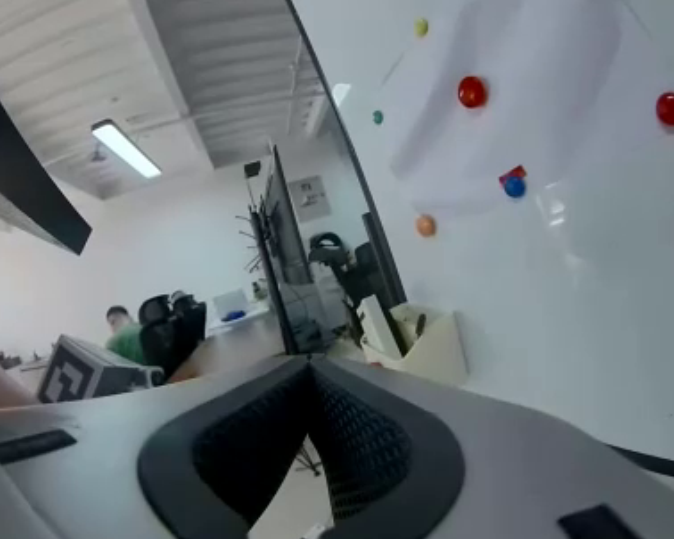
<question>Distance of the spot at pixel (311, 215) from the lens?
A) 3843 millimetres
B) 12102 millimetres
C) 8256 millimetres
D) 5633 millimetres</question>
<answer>A</answer>
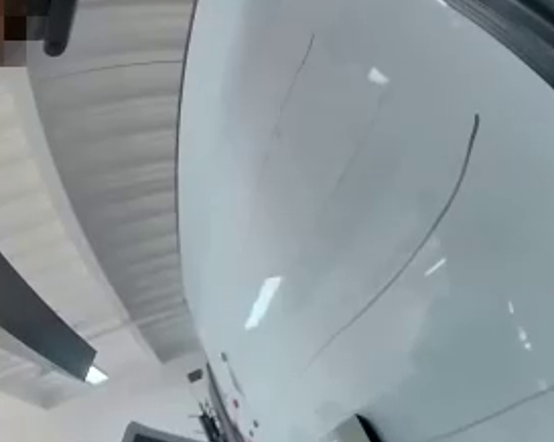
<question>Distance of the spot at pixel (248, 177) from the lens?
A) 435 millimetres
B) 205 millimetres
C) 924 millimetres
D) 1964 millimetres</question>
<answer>A</answer>
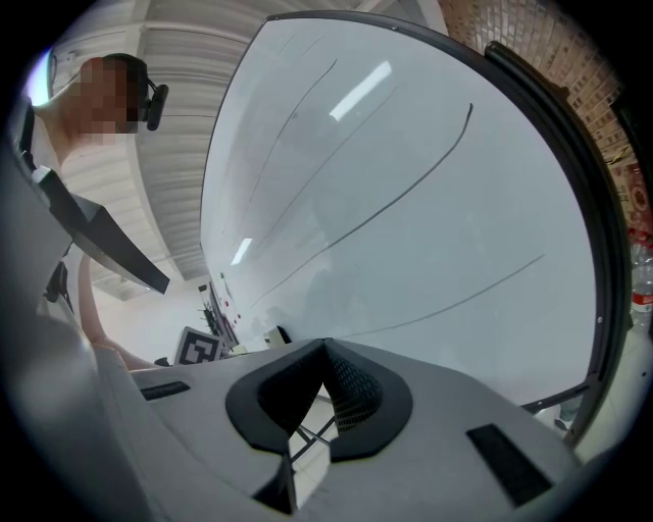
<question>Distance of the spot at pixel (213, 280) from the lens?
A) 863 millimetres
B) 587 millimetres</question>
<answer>A</answer>
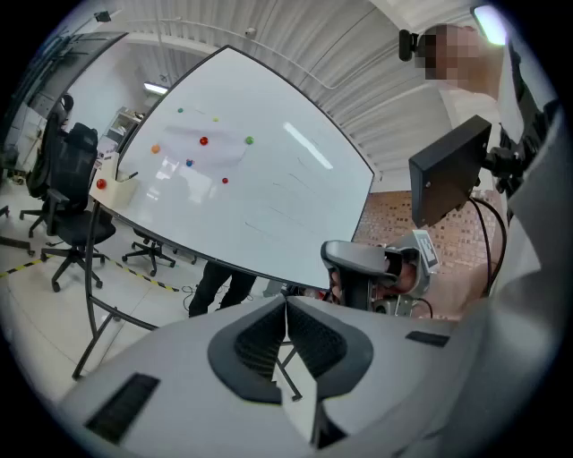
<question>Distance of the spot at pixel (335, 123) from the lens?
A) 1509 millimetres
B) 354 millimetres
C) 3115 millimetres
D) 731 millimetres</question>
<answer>D</answer>
